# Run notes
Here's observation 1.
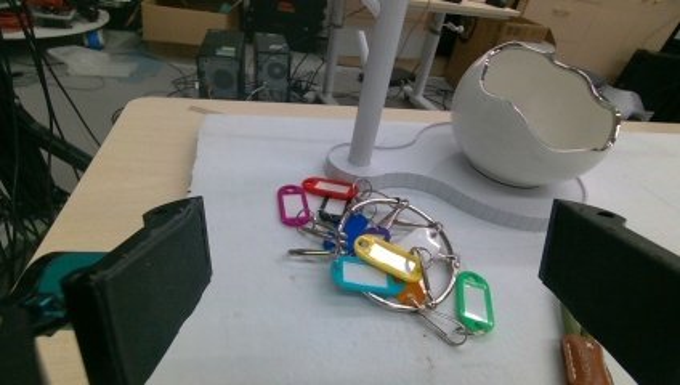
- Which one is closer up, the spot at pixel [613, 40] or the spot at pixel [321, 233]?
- the spot at pixel [321, 233]
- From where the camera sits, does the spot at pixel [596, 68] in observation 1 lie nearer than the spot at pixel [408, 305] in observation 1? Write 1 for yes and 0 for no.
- 0
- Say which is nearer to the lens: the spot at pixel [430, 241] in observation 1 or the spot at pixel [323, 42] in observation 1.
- the spot at pixel [430, 241] in observation 1
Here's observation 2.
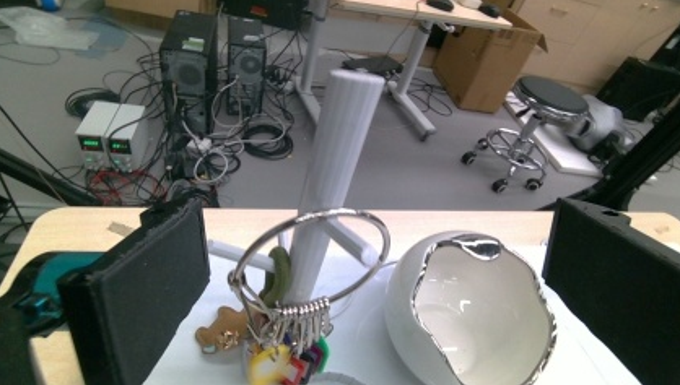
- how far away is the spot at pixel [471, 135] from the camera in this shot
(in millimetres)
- about 2041 mm
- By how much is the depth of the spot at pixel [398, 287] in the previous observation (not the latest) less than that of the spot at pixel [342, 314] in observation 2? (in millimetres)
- 117 mm
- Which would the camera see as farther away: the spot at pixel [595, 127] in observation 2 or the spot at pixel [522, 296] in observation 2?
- the spot at pixel [595, 127] in observation 2
